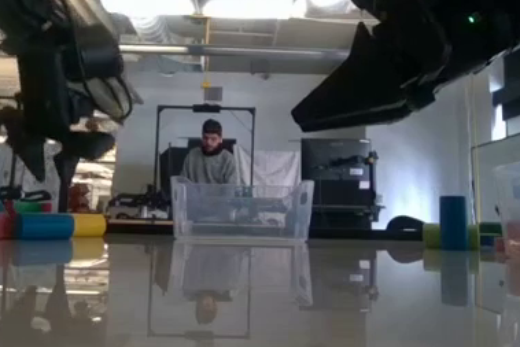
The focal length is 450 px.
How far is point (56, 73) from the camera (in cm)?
56.4
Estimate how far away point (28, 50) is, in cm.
53.4
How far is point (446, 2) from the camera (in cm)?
31.1
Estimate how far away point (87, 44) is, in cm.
59.0
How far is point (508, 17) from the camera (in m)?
0.294
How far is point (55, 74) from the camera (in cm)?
56.3
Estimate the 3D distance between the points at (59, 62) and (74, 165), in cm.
15.3
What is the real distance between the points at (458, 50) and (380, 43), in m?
0.061
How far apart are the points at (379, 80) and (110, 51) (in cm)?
42.6
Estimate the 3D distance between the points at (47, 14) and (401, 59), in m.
0.444
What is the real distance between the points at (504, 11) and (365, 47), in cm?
9.5
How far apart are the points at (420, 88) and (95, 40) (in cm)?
47.0
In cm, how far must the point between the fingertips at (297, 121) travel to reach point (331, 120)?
3.4
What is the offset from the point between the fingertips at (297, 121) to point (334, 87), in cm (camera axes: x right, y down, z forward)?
2.1, -1.9, -4.1
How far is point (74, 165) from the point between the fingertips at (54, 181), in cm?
5.1
